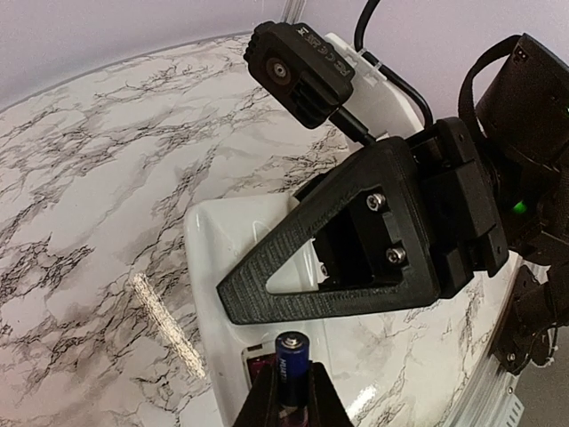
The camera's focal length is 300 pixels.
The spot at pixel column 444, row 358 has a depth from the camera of 11.5 in.
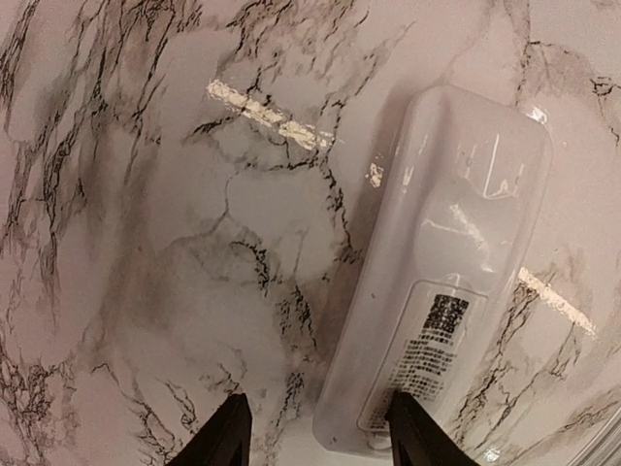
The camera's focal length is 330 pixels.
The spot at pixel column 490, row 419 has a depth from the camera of 4.6 in.
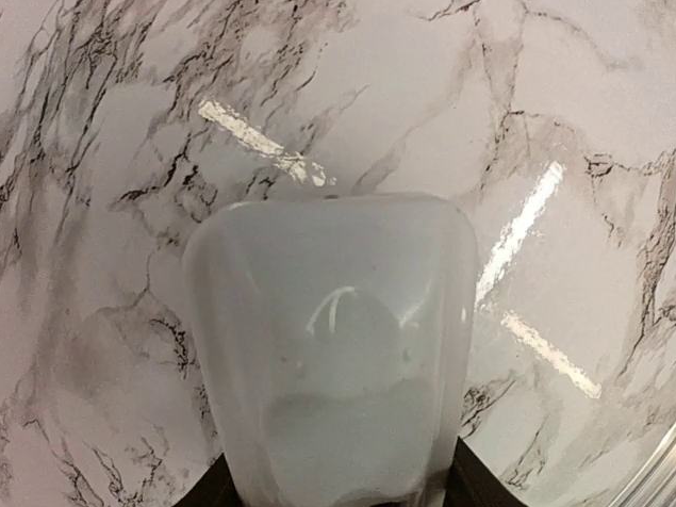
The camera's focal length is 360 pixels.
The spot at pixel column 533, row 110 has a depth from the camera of 3.8 in.
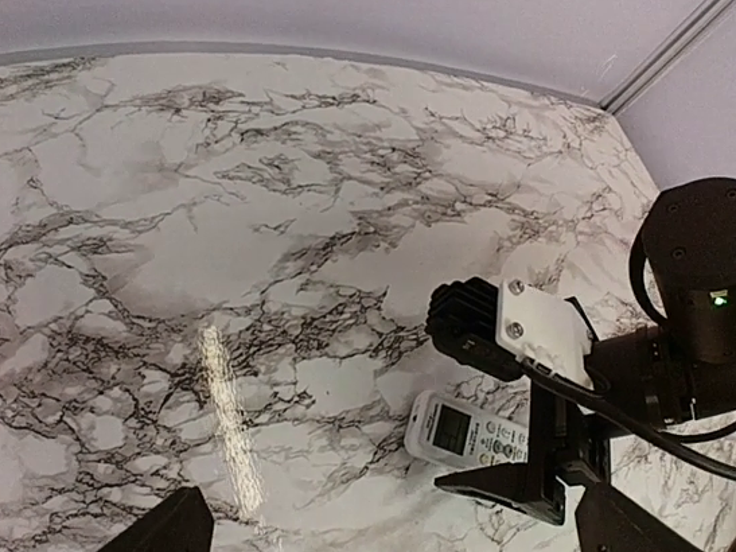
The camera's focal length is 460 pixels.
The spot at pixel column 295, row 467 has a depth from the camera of 10.5 in.
